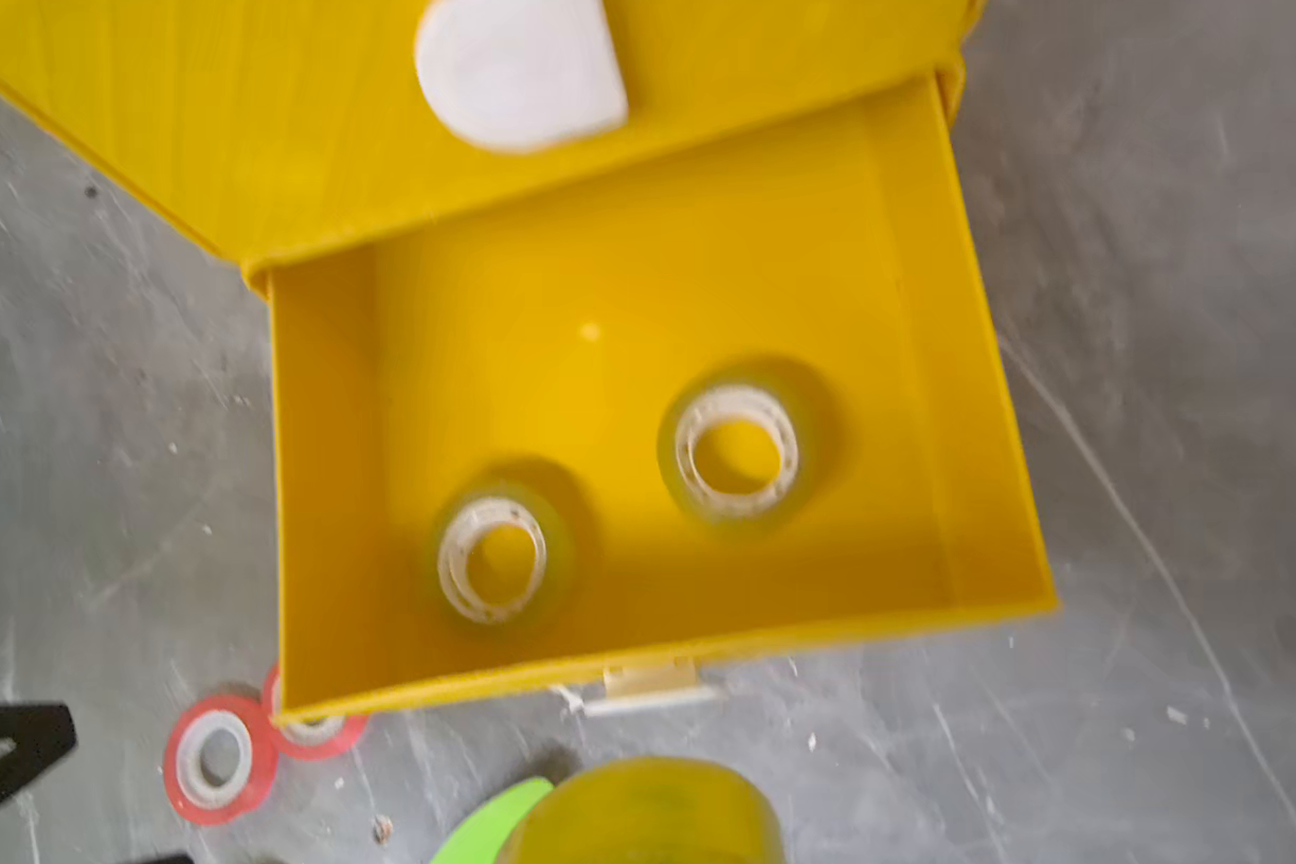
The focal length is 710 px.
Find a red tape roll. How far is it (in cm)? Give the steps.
Pixel: (208, 799)
Edges: (164, 783), (273, 733)
Apparent size = √((273 − 164)² + (783 − 733)²) = 120 px
True size ≈ 5.3 cm
Distance from the camera = focal length × true size ÷ apparent size = 710 × 5.3 ÷ 120 = 31.4 cm
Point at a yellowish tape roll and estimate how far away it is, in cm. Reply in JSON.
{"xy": [652, 826], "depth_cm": 8.0}
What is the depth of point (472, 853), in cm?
28.4
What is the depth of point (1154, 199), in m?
0.290
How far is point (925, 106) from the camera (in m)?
0.174
